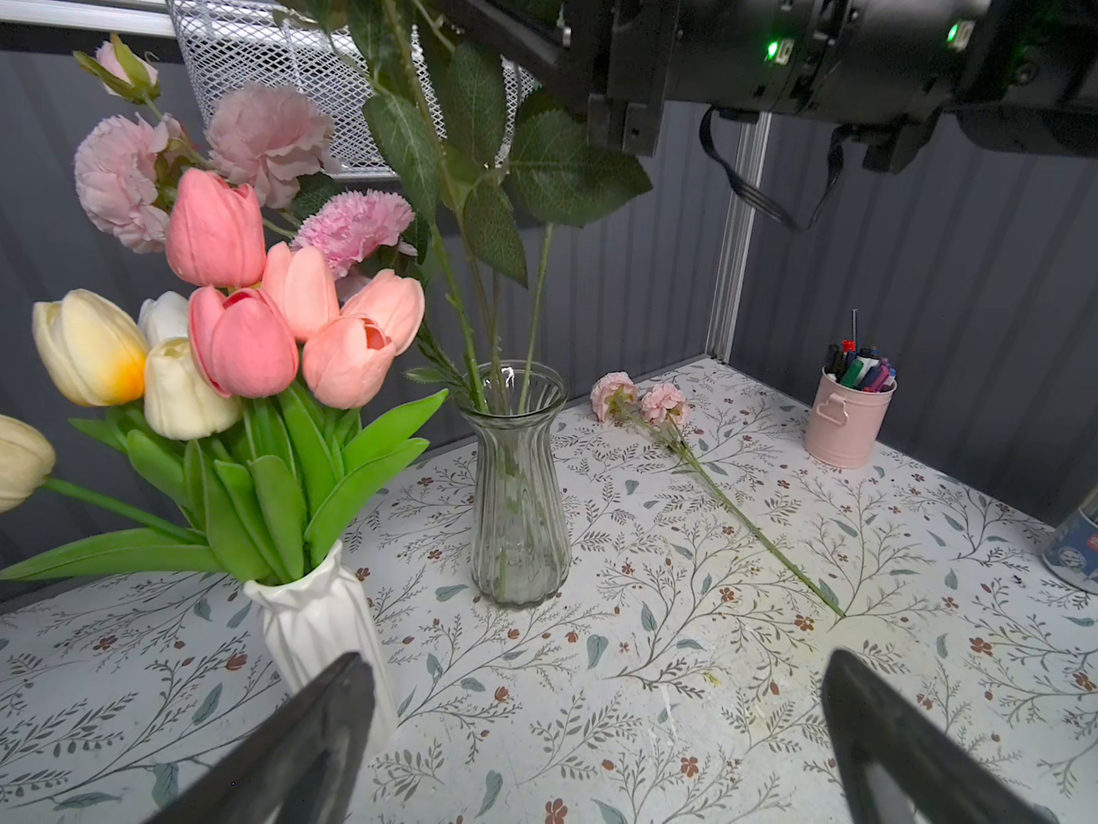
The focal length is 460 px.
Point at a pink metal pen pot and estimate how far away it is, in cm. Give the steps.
Location: (847, 416)
Endpoints: (832, 466), (856, 390)
Span in the image = sqrt((856 - 832)^2 + (466 - 390)^2) = 80 px
True span: about 11.0 cm
Distance = focal length * true span / span in the image = 460 * 11.0 / 80 = 63.2 cm
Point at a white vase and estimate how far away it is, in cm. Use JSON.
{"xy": [316, 610], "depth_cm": 27.2}
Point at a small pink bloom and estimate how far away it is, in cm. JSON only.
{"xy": [270, 132], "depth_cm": 27.2}
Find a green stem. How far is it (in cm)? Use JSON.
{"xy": [55, 485], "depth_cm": 18.5}
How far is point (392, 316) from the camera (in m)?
0.24
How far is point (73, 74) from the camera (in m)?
0.36
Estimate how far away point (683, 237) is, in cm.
82.6
